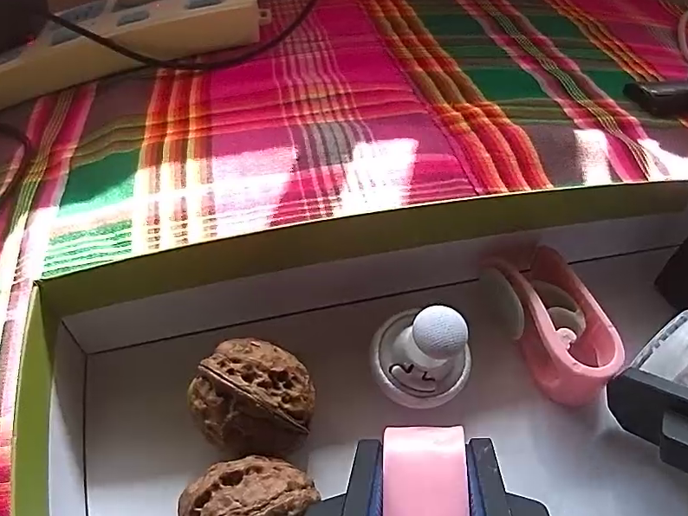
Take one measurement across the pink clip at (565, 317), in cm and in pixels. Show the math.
Actual span ~ 2.5 cm
Edge pixels: (517, 340), (597, 303)
Apparent span = sqrt((597 - 517)**2 + (340 - 303)**2) = 88 px
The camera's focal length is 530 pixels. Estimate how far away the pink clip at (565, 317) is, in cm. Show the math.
Distance from the camera = focal length * actual span / apparent span = 530 * 2.5 / 88 = 15.1 cm
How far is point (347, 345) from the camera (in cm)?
14.8
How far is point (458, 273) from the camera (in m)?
0.159
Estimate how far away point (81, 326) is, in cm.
12.5
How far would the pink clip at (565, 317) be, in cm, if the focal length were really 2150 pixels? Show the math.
Distance from the camera = focal length * actual span / apparent span = 2150 * 2.5 / 88 = 61.1 cm
